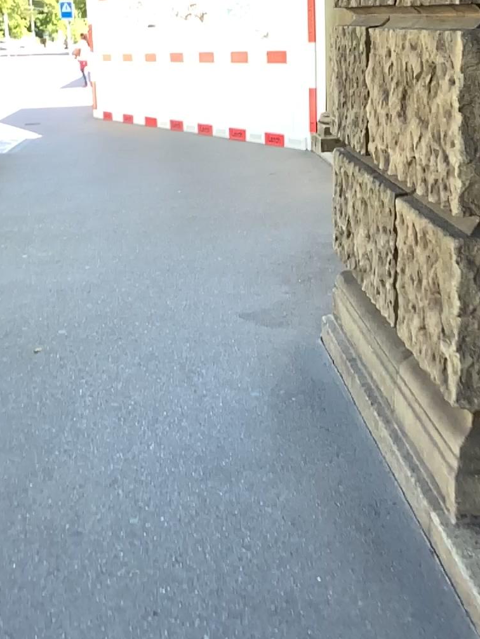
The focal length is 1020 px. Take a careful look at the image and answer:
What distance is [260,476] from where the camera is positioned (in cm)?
322

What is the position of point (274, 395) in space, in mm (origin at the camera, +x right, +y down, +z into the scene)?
(133, 284, 3902)

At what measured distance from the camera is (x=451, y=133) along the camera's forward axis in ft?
8.05

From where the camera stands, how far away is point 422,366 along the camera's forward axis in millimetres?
2873

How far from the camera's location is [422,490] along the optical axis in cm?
293

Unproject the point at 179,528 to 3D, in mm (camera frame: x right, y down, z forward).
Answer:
(-169, 584, 2935)

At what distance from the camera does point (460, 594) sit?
2.44m

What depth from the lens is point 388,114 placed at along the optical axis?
3.11m

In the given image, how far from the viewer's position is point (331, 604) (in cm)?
253

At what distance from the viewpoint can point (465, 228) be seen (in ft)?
8.12

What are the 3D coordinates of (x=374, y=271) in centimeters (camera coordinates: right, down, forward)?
(47, -17, 355)

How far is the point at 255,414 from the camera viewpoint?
372 cm
